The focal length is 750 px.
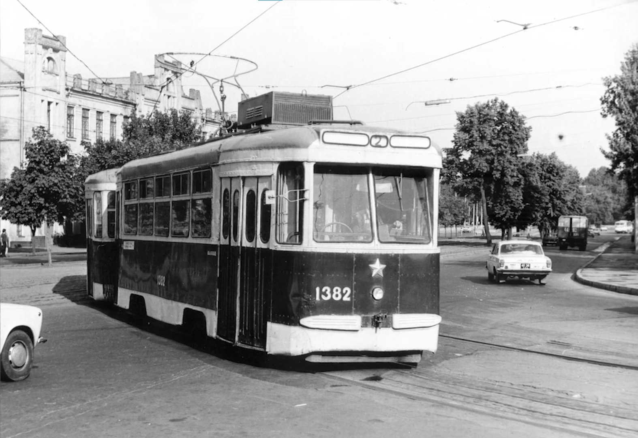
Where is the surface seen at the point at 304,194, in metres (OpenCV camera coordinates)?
(-0.17, -0.29, 8.73)

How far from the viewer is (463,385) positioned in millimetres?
8375

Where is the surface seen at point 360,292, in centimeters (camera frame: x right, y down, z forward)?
(48, 85, 873)

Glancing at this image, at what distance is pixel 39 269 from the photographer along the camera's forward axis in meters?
30.3

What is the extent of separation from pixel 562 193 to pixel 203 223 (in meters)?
70.6

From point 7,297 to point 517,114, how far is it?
5629 centimetres

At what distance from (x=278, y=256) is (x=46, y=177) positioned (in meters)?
28.3

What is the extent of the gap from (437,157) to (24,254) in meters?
39.0

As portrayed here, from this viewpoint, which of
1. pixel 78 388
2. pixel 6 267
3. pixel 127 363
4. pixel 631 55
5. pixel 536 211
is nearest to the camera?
pixel 78 388

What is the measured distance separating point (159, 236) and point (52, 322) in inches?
133

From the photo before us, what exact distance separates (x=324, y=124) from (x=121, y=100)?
52.6 m

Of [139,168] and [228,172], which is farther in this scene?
[139,168]

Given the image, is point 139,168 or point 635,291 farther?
point 635,291

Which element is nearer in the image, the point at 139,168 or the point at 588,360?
the point at 588,360

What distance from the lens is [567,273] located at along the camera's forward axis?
33000 millimetres

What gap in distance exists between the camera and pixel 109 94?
192ft

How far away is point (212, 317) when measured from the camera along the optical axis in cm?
1012

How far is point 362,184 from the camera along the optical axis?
8844 millimetres

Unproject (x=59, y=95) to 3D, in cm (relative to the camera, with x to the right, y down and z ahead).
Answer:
(-1828, -869, 5281)

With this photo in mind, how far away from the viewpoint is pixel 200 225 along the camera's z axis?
1079 cm

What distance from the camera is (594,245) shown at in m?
79.5

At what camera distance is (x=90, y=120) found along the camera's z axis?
185ft

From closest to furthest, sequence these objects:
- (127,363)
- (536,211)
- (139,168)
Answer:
(127,363) → (139,168) → (536,211)
